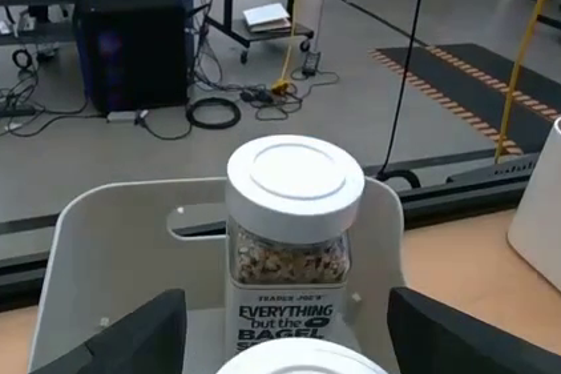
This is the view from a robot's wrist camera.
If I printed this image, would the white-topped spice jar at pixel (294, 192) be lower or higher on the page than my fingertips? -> In the image, the white-topped spice jar at pixel (294, 192) appears higher than the fingertips.
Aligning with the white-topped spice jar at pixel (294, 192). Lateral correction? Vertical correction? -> Relative to where the gripper currently aims, the white-topped spice jar at pixel (294, 192) lies 0.5cm right and 2.4cm up.
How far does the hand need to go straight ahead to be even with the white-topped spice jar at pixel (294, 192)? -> To be level with the white-topped spice jar at pixel (294, 192), the gripper must still advance 2.9cm.
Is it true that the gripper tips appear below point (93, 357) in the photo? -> No.
